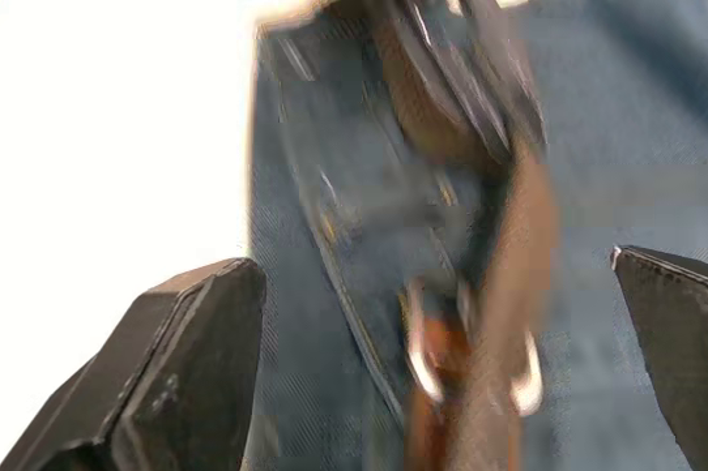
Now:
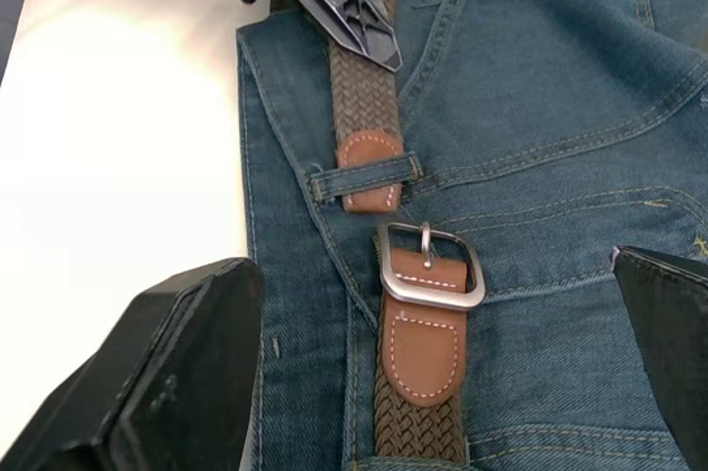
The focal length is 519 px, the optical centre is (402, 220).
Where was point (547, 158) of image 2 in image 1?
[614, 205]
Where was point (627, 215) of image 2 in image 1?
out of view
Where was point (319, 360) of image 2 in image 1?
[329, 464]
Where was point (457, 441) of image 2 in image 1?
out of view
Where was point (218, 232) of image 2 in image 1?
hidden
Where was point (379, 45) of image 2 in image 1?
moved
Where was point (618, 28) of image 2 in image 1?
[697, 53]
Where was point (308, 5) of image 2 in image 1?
moved
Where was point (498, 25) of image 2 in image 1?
[553, 45]
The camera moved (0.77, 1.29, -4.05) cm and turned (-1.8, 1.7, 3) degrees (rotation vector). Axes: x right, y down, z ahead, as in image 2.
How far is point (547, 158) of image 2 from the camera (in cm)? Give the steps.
In image 1: (614, 205)
Lens distortion: small
Corrected for the turn = (614, 205) rotated by (1.8, -1.7, -3) degrees = (595, 178)
Parallax in x = 595 - 547 = 48 px
Pixels from centre = 595 - 402 = 193 px
Depth = (focal length * move right - pixels from centre * move ahead) / parallax = (519 * 0.77 - 193 * (-4.05)) / 48 = (399.63 - (-781.65)) / 48 = 1181.28 / 48 = 24.6 cm
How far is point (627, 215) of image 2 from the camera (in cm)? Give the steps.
In image 1: out of view, so can't triangulate
Depth: about 22.4 cm
